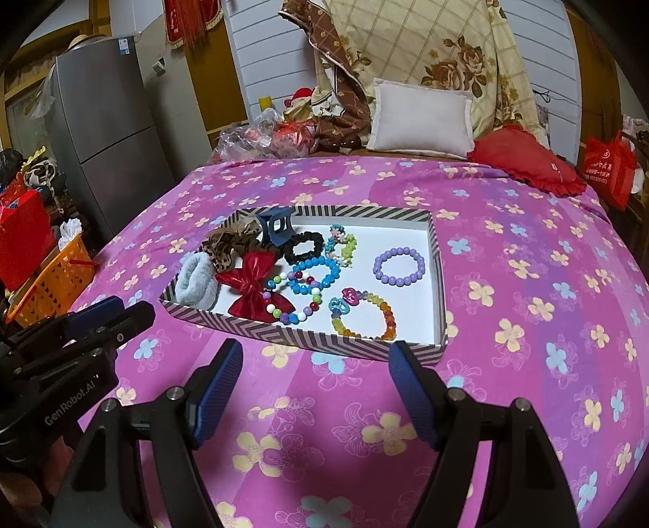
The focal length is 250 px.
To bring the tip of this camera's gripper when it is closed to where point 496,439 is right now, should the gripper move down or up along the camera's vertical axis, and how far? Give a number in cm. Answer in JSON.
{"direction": "down", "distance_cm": 2.1}

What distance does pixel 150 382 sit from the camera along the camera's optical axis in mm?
227

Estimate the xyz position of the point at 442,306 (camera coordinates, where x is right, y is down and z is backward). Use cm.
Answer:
(12.0, 2.6, -20.7)

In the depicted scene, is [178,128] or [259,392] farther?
[178,128]

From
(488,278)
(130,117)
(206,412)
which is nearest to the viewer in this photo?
(206,412)

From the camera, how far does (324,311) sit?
0.880 ft

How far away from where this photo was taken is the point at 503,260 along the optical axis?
27.4 cm

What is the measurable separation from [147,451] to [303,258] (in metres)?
0.302

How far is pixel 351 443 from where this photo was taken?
0.538 feet

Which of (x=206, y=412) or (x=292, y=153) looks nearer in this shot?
(x=206, y=412)

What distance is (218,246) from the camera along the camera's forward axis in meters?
0.326

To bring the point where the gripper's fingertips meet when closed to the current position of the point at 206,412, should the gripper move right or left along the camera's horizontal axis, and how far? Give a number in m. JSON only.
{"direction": "left", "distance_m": 0.038}

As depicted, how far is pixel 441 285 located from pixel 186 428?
0.236m

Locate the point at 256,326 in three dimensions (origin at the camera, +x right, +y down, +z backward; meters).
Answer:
(-0.054, 0.046, -0.229)

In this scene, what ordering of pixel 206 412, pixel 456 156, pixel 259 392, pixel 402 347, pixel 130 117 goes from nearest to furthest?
pixel 206 412
pixel 402 347
pixel 259 392
pixel 456 156
pixel 130 117

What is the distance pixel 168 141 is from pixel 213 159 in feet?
2.833

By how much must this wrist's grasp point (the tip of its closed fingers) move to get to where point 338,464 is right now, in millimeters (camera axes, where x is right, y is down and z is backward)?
(19, 108, -22)

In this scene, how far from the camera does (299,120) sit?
3.030 ft

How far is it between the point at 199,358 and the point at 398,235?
12.25 inches

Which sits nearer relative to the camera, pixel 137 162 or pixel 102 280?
pixel 102 280

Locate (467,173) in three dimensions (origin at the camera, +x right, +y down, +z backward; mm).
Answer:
(362, -245, -461)

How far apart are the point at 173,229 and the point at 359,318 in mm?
500

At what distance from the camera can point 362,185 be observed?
470mm

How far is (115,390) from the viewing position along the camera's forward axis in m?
0.220

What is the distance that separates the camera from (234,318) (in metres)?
0.233

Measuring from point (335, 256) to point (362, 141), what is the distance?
724 mm

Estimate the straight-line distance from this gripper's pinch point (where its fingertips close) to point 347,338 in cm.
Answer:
7.6
